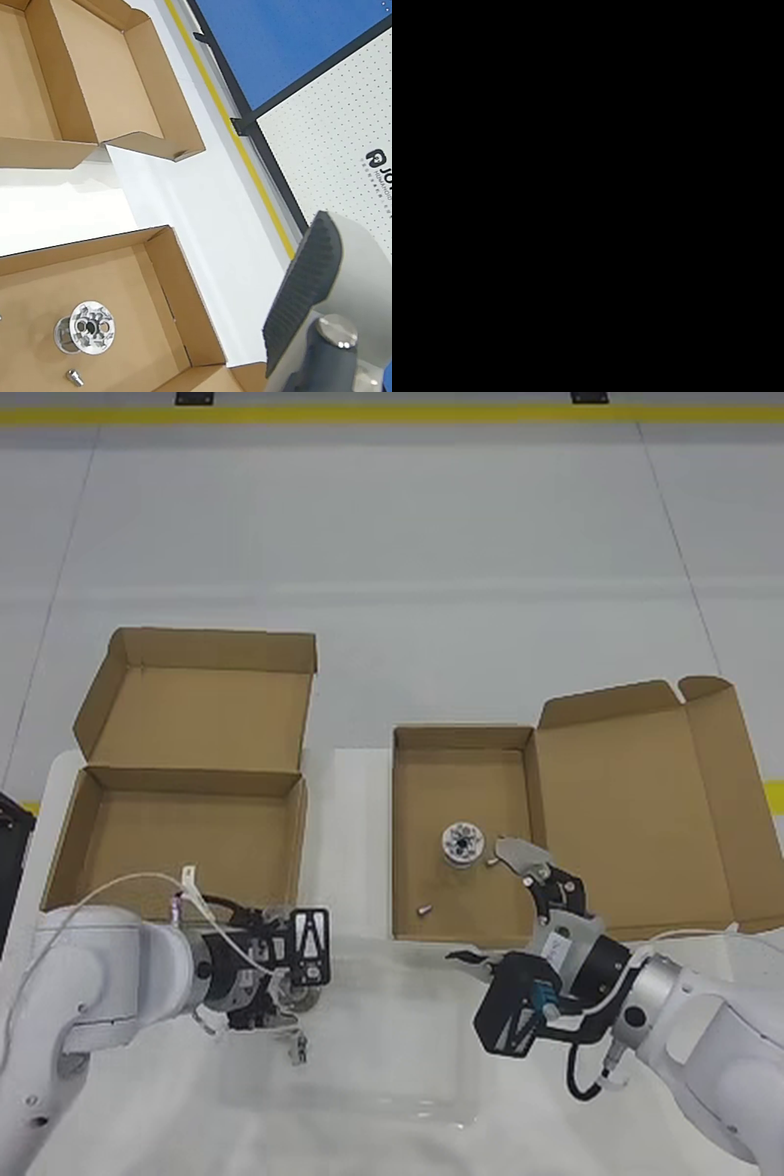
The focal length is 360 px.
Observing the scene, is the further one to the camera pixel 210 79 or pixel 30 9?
pixel 210 79

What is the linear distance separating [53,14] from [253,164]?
1.876m

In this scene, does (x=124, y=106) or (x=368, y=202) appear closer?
(x=124, y=106)

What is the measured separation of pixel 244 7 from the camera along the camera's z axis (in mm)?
2207

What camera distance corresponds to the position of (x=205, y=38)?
2.347m

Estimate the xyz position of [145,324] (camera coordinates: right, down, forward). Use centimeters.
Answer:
(-7.2, 18.2, 48.8)

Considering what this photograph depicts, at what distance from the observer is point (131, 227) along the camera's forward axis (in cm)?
54.0

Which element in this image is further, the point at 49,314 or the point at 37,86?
the point at 37,86

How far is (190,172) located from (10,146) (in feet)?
4.612

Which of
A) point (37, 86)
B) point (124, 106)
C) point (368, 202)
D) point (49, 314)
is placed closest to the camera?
point (49, 314)

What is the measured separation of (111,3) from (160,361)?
0.624 metres

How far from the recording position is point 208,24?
7.613 feet

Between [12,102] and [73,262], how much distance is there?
9.59 inches

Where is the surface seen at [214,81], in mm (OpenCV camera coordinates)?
(106, -718, 2353)

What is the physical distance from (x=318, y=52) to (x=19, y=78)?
1.887m

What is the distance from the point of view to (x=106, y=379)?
416mm

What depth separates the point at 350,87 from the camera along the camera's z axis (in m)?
1.966

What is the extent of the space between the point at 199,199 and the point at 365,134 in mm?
933

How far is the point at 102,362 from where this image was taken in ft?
1.376

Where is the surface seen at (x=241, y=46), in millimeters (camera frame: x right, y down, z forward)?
(266, -891, 2234)

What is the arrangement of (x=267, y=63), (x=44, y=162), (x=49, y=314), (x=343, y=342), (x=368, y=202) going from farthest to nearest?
(x=267, y=63) > (x=368, y=202) > (x=44, y=162) > (x=49, y=314) > (x=343, y=342)

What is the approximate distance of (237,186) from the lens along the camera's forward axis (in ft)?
6.777

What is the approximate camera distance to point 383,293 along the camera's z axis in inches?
3.43
